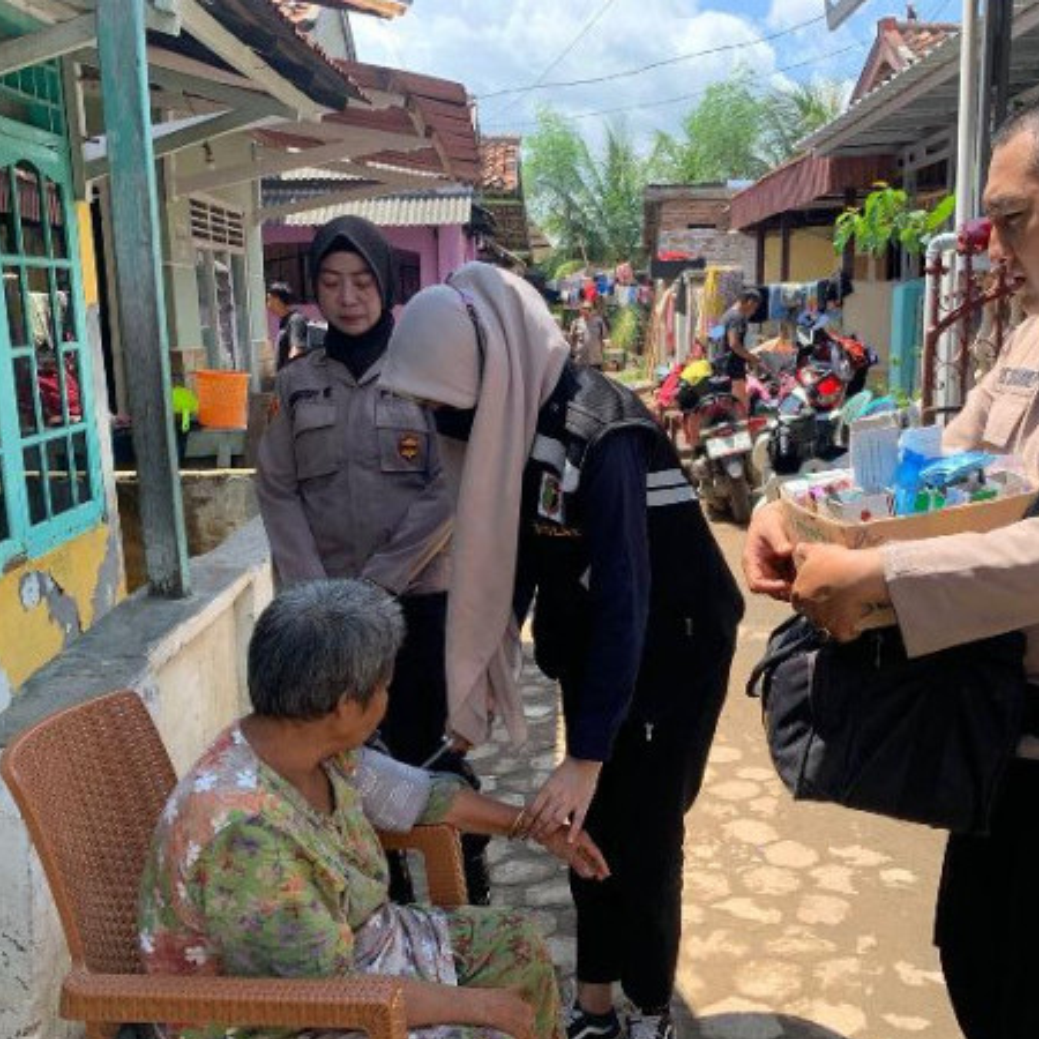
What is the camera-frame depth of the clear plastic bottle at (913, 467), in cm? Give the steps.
Opposite edges: (923, 425), (909, 514)
Physical span parallel to the image plane ≈ 12.3 cm
Span in pixels = sqrt((923 - 909)^2 + (514 - 425)^2) = 90 px
Focal length ≈ 1200 px
Depth = focal length * physical span / span in pixels = 1200 * 12.3 / 90 = 164.0 cm
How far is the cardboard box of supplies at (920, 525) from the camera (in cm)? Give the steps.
Opposite edges: (784, 524), (1021, 519)
Physical span parallel to the image plane ≈ 30.6 cm
Span in pixels = sqrt((1021 - 784)^2 + (524 - 519)^2) = 237 px
Depth = focal length * physical span / span in pixels = 1200 * 30.6 / 237 = 154.9 cm
